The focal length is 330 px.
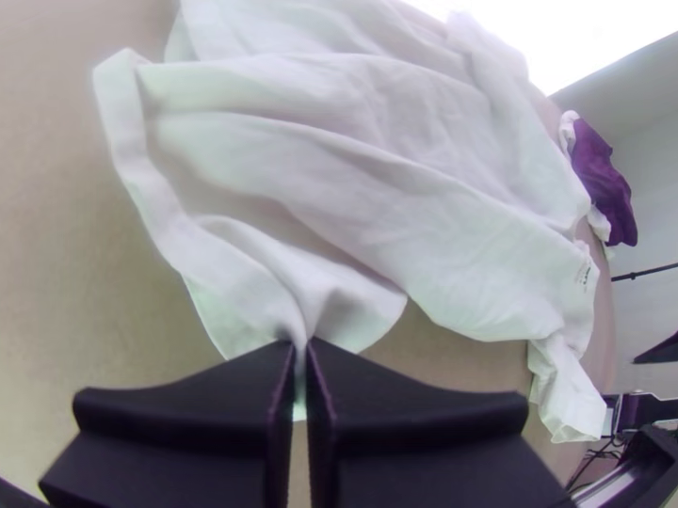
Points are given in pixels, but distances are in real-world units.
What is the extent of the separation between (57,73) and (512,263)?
32.8 centimetres

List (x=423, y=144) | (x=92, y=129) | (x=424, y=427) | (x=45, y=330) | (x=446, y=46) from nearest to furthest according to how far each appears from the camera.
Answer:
(x=424, y=427) < (x=45, y=330) < (x=92, y=129) < (x=423, y=144) < (x=446, y=46)

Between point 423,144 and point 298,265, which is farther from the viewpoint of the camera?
point 423,144

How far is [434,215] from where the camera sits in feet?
0.575

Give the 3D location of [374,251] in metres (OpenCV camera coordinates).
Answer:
(0.017, -0.001, 0.159)

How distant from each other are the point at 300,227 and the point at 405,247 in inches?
2.19

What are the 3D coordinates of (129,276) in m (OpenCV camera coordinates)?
(-0.093, 0.010, 0.123)

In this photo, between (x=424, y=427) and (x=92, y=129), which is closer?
(x=424, y=427)

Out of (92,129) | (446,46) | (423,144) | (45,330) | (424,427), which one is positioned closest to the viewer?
(424,427)

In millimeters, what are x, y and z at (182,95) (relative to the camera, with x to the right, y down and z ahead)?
(-72, -77, 128)

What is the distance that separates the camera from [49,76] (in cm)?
10.9

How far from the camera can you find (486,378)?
0.774 feet

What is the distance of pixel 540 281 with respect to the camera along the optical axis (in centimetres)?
24.9

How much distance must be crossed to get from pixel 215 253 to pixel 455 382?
0.620ft

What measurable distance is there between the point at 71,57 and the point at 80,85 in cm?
2.8

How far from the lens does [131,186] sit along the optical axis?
0.119 meters

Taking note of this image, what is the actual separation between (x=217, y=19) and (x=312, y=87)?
9.1 cm

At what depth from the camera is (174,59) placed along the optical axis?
148mm

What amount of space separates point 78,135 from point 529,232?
30.8cm

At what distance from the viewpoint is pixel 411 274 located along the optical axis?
0.169 meters

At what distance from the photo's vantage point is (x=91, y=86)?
124mm

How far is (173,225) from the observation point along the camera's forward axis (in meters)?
0.123

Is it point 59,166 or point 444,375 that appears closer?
point 59,166
